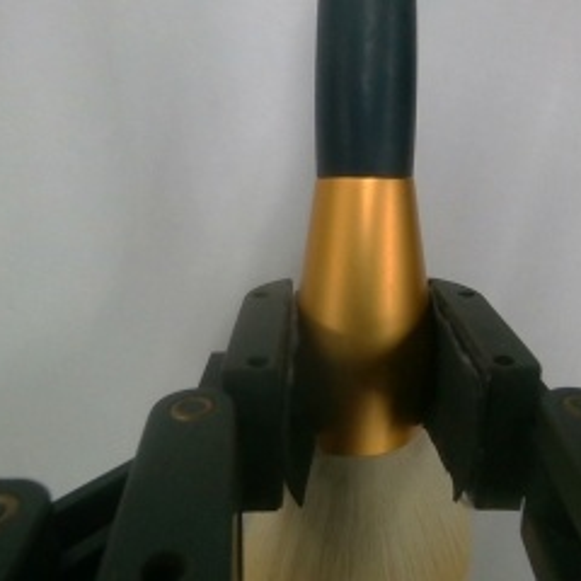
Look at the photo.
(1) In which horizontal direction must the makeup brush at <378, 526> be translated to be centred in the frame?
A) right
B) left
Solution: B)
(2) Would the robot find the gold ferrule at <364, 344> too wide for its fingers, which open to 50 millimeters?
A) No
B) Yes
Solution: A)
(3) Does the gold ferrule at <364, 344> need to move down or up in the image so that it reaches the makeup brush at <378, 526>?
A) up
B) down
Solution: B)
